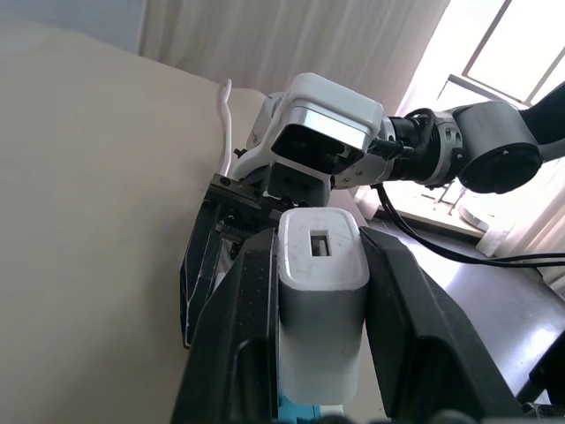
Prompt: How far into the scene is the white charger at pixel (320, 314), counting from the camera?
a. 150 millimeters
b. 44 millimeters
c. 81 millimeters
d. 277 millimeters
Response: c. 81 millimeters

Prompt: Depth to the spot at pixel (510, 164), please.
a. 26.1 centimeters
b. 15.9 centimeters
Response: a. 26.1 centimeters

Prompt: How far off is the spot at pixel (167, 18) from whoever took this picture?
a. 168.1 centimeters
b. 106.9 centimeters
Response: b. 106.9 centimeters

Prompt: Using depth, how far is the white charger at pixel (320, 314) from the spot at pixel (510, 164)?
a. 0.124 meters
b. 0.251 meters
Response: b. 0.251 meters

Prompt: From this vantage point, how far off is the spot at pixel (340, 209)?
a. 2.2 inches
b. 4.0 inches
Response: b. 4.0 inches

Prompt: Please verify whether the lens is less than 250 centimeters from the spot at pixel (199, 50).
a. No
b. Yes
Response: b. Yes

